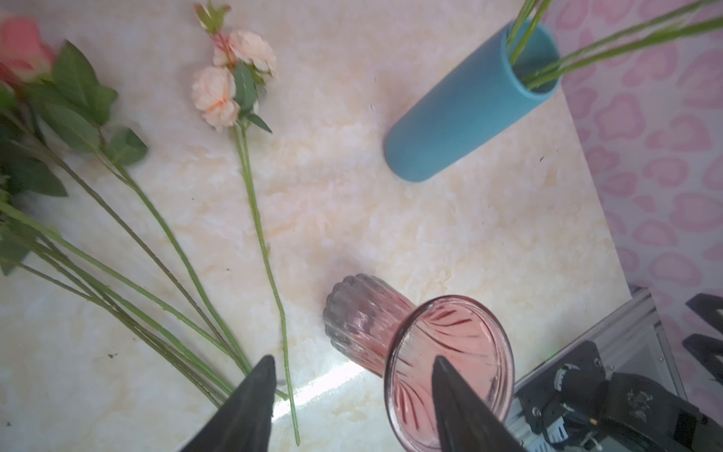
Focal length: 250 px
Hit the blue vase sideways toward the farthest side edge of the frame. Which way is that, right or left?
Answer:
left
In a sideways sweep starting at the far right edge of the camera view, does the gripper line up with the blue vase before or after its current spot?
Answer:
before
